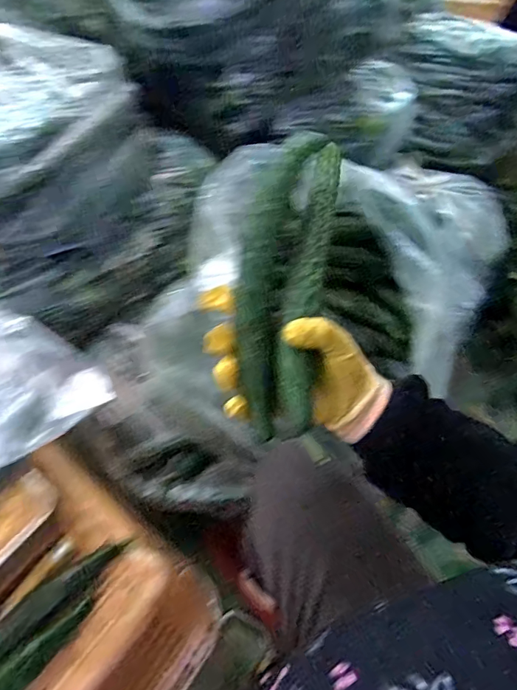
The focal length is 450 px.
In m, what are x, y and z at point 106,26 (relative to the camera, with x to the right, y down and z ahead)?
(-0.261, -0.548, 0.757)

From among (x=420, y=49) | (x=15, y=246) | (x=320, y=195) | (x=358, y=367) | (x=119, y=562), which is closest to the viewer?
(x=358, y=367)

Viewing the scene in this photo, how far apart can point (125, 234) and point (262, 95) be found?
401 millimetres

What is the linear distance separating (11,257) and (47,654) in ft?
1.69

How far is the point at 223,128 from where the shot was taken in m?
0.88

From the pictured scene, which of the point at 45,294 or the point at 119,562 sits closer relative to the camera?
the point at 119,562

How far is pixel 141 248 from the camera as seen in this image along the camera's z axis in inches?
28.39

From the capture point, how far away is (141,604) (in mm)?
527

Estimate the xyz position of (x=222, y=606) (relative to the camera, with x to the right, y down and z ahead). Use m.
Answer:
(-0.063, 0.463, 0.817)

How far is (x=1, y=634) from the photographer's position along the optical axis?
47.8 centimetres

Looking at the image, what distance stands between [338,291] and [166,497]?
41.9 cm

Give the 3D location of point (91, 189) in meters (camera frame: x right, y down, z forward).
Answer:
(-0.254, -0.237, 0.679)

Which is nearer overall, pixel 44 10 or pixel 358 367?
pixel 358 367

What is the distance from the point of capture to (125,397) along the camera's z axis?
2.354 ft

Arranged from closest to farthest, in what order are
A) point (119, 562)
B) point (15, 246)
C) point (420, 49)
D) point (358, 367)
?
point (358, 367)
point (119, 562)
point (15, 246)
point (420, 49)

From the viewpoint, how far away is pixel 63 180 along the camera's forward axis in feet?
2.18

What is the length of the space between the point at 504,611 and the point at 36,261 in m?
0.70

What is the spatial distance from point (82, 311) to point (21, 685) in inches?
18.49

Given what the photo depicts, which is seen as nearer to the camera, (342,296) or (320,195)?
(320,195)

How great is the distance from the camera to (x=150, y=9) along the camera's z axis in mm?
698

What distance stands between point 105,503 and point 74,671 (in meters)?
0.17

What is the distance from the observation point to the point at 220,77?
80.5cm

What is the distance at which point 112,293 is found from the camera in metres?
0.73
